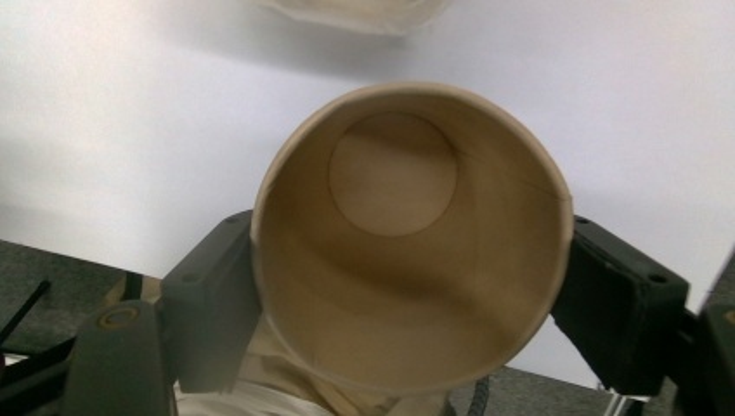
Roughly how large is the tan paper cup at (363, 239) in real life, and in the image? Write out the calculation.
True size ≈ 6.2 cm
Opposite edges: (253, 239), (569, 239)
Apparent size = 569 - 253 = 316 px
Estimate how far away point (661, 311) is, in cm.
6.3
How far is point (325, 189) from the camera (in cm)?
14.4
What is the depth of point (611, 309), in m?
0.07
